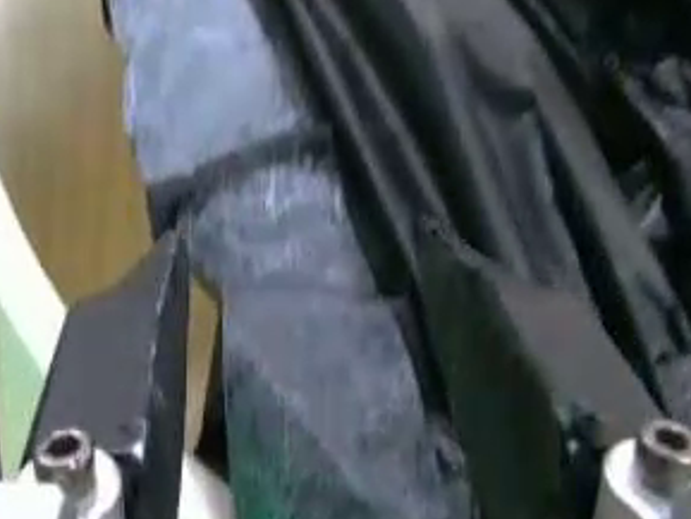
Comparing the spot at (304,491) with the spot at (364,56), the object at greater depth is the spot at (364,56).
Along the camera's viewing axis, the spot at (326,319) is 17.0 centimetres out.
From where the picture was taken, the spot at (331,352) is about 16.6 centimetres away.
